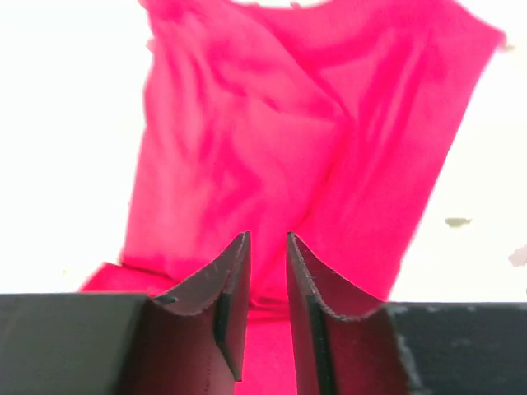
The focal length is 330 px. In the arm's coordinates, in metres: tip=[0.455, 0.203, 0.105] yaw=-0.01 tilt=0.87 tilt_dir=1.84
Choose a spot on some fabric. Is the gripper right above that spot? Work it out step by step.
Fabric: at (308, 123)
Where the gripper would land: (301, 223)
Gap right in the picture ≈ 0.002 m
Gap up in the picture ≈ 0.069 m
Picture right, in the arm's axes = (cos(yaw), sin(yaw)) = (cos(-0.01), sin(-0.01)) = (1.000, -0.010)
Picture up, in the arm's axes = (-sin(yaw), cos(yaw)) = (0.010, 1.000)
Move = gap right × picture right + gap up × picture up = 0.002 × (1.000, -0.010) + 0.069 × (0.010, 1.000) = (0.003, 0.069) m
New position = tip + move = (0.455, 0.203) + (0.003, 0.069) = (0.458, 0.272) m
Distance to move = √(0.003² + 0.069²) = 0.069 m
Lined up (within 0.02 m)? 0.069 ≥ 0.02, so no
